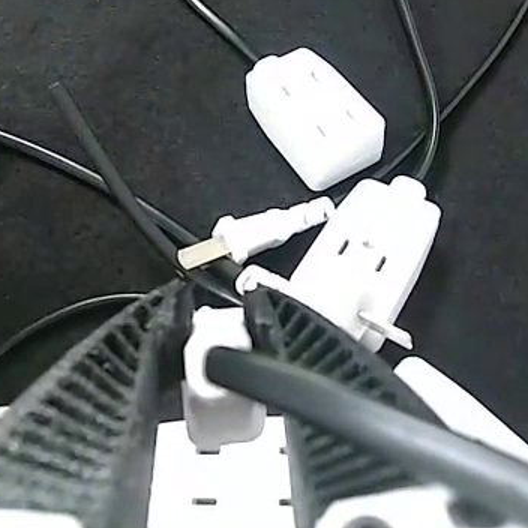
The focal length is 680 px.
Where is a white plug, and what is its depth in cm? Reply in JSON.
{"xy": [308, 110], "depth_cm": 22.8}
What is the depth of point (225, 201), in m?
0.23
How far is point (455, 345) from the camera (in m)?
0.20
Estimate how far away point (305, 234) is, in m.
0.22
